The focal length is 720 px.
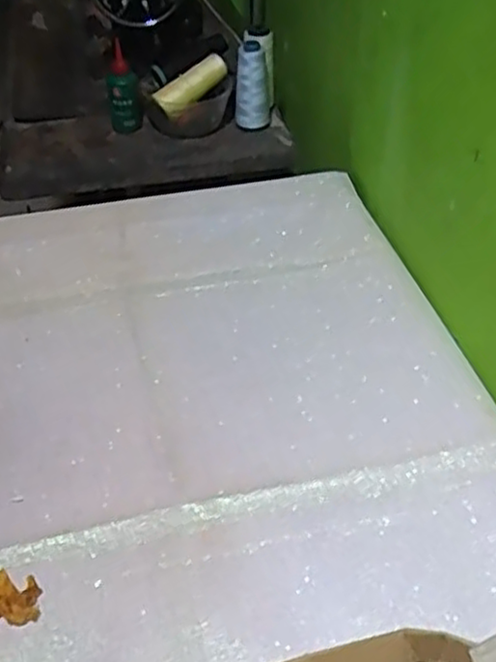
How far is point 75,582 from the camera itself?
49.7 centimetres

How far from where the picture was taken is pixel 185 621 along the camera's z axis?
0.48 m

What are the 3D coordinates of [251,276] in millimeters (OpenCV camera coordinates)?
(3, -55, 730)

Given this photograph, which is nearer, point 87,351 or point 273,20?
point 87,351

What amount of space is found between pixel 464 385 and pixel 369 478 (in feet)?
0.42

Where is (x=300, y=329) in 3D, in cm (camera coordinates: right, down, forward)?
(4.9, -0.2, 66.6)

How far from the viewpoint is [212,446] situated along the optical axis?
0.57 m

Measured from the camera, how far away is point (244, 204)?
2.638ft

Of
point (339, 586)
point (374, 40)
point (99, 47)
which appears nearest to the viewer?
point (339, 586)

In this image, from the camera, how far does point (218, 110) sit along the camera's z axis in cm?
91.5

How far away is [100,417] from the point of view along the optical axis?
597 millimetres

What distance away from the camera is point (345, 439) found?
0.57 m

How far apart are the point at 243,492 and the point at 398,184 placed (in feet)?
1.18

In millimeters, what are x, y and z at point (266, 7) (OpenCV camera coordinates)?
(28, -474, 1036)

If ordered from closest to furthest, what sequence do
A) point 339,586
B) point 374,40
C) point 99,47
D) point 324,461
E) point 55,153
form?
point 339,586 → point 324,461 → point 374,40 → point 55,153 → point 99,47

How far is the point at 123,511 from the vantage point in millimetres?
531

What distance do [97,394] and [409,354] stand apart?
27.4 cm

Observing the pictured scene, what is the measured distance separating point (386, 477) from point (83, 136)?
61.8 cm

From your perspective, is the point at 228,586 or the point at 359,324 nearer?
the point at 228,586

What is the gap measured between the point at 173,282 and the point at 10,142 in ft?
1.25

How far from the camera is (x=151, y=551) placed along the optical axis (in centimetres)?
51.1

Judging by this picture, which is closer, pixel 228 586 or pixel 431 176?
pixel 228 586

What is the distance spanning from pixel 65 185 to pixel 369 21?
412mm
